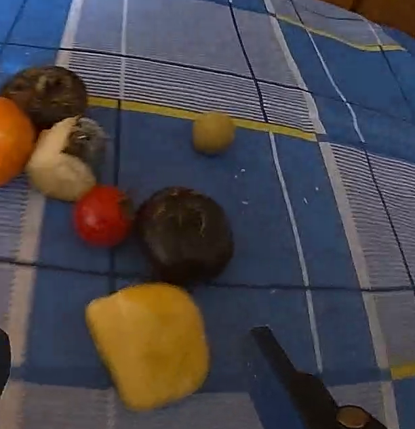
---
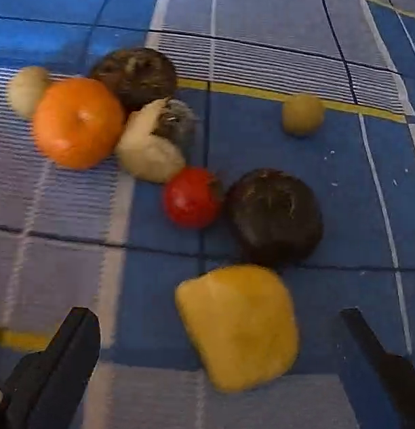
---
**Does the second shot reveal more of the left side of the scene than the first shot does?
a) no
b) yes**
b)

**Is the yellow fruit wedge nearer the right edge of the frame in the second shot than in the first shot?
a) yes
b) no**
a)

